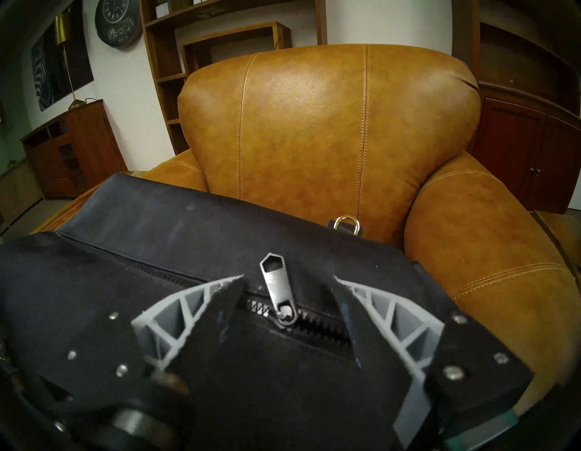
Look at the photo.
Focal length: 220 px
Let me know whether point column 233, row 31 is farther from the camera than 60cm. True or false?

true

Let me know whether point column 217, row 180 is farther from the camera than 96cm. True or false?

false

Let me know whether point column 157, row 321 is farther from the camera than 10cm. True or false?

false

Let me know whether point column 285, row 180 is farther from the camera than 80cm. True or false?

false

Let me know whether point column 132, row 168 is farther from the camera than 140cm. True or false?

true

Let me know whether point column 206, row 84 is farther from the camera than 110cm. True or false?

false

